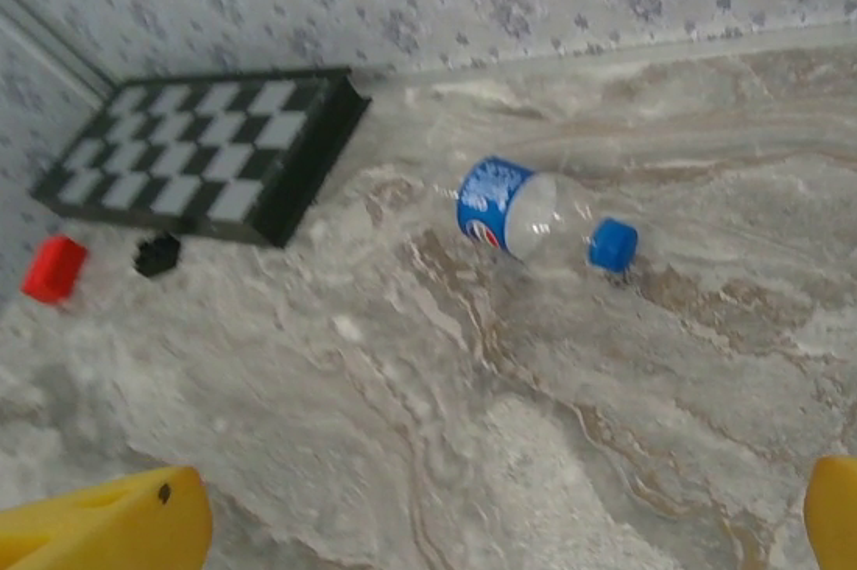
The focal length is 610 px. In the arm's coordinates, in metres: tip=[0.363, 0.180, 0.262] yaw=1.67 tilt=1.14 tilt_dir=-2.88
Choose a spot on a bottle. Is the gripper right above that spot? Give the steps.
Bottle: pixel (538, 215)
Spot straight below the gripper: below the picture
Offset right in the picture ≈ -0.042 m
Offset up in the picture ≈ 0.226 m
Picture right, in the arm's axes = (cos(yaw), sin(yaw)) = (cos(1.67), sin(1.67)) = (-0.099, 0.995)
Picture up, in the arm's axes = (-sin(yaw), cos(yaw)) = (-0.995, -0.099)
Move = offset right × picture right + offset up × picture up = -0.042 × (-0.099, 0.995) + 0.226 × (-0.995, -0.099) = (-0.221, -0.064) m
New position = tip + move = (0.363, 0.180) + (-0.221, -0.064) = (0.142, 0.116) m
Distance to move = √((-0.221)² + (-0.064)²) = 0.230 m
Lined up (within 0.02 m)? 0.230 ≥ 0.02, so no
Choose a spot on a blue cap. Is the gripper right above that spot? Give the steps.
Blue cap: pixel (614, 239)
Spot straight below the gripper: below the picture
Offset right in the picture ≈ 0.001 m
Offset up in the picture ≈ 0.202 m
Picture right, in the arm's axes = (cos(yaw), sin(yaw)) = (cos(1.67), sin(1.67)) = (-0.099, 0.995)
Picture up, in the arm's axes = (-sin(yaw), cos(yaw)) = (-0.995, -0.099)
Move = offset right × picture right + offset up × picture up = 0.001 × (-0.099, 0.995) + 0.202 × (-0.995, -0.099) = (-0.201, -0.019) m
New position = tip + move = (0.363, 0.180) + (-0.201, -0.019) = (0.162, 0.161) m
Distance to move = √((-0.201)² + (-0.019)²) = 0.202 m
Lined up (within 0.02 m)? 0.202 ≥ 0.02, so no
